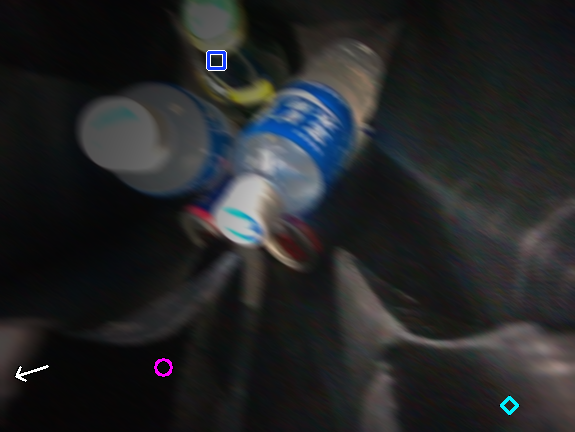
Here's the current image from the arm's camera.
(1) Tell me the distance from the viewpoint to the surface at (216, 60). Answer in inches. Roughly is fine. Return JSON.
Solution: {"answer_in": 8}
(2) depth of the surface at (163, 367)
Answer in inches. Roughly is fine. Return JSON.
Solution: {"answer_in": 2}
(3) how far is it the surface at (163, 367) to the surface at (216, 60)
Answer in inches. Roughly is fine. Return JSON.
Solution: {"answer_in": 7}
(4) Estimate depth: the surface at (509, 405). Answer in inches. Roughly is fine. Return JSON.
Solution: {"answer_in": 1}
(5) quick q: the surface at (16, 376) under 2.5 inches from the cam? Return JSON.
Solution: {"answer": true}
